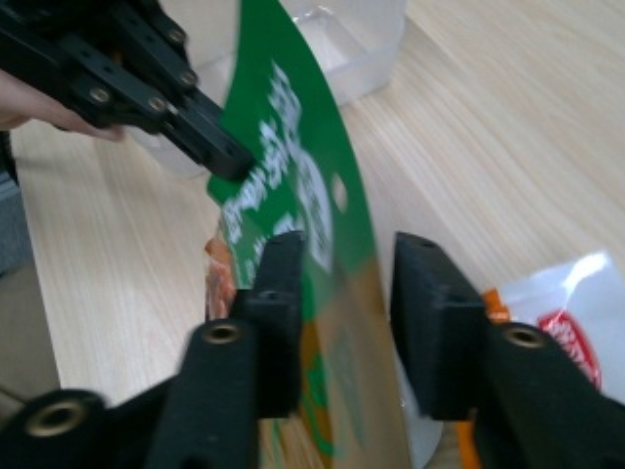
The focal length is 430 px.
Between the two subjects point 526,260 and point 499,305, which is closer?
point 499,305

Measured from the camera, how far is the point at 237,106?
180 mm

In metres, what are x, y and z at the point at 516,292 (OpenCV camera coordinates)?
(0.114, 0.032, 0.238)

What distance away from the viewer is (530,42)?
384 mm

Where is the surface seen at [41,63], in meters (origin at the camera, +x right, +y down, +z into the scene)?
(-0.109, -0.069, 0.168)

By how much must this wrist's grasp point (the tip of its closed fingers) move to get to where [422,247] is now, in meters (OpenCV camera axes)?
(0.017, -0.004, -0.018)

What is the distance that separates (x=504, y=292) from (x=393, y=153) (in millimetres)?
150

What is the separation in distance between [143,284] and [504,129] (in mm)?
307

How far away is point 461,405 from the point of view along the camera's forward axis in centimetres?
7.7

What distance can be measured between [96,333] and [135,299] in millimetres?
35

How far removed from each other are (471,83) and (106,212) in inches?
12.96

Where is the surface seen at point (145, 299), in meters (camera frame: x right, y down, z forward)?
(-0.122, 0.048, 0.309)

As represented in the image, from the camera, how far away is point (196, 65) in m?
0.41

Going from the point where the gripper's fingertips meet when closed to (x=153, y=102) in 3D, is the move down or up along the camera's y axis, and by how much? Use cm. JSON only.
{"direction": "up", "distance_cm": 6.3}

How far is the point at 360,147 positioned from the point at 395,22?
4.07 inches

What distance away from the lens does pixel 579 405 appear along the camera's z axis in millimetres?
54

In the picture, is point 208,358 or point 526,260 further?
point 526,260

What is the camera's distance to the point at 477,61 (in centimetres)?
37.9

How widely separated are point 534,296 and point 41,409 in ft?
0.79

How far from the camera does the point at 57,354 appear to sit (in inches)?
11.67

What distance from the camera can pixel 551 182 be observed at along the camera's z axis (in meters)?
0.32

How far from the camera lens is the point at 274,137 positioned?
167mm

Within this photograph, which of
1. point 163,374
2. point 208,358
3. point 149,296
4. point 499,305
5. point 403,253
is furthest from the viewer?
point 149,296

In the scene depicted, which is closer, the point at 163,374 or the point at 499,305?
the point at 499,305

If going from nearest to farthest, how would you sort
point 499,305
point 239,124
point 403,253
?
point 403,253 → point 239,124 → point 499,305

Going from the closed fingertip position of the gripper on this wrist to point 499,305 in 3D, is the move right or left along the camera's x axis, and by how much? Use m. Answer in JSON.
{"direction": "right", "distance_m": 0.095}

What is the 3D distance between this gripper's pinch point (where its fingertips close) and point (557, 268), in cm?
18.1
